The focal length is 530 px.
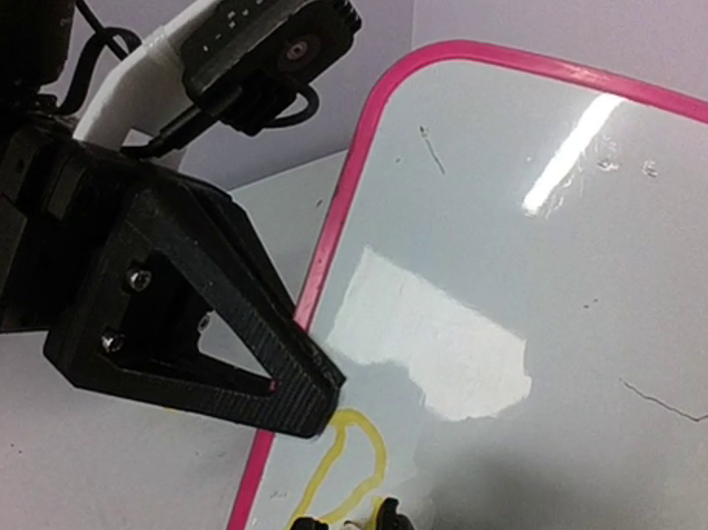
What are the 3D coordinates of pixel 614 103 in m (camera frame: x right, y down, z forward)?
(0.066, -0.041, 0.119)

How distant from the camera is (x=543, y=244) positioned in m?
0.12

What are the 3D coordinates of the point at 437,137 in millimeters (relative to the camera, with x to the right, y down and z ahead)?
(22, -34, 137)

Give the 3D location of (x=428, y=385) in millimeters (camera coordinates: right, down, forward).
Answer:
(19, 31, 134)

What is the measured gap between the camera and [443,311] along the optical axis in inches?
5.26

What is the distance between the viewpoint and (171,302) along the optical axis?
16.0cm

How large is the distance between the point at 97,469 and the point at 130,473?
25 millimetres

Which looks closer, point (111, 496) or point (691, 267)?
point (691, 267)

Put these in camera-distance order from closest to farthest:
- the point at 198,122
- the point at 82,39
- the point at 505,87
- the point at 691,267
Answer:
the point at 691,267 → the point at 505,87 → the point at 198,122 → the point at 82,39

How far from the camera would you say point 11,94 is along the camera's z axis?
6.54 inches

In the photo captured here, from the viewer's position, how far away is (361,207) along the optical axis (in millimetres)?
144

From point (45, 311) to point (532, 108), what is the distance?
0.491ft

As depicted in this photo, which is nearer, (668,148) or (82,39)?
(668,148)

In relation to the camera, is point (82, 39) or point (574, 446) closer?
point (574, 446)

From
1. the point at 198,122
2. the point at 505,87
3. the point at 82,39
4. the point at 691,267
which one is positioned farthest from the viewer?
the point at 82,39

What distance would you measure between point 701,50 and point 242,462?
1.818ft

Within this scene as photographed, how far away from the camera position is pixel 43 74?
0.17m

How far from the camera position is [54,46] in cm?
17.2

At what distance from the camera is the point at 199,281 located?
0.462 ft

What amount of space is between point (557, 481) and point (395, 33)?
721mm

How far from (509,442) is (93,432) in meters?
0.32

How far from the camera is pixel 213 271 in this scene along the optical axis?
0.14 meters
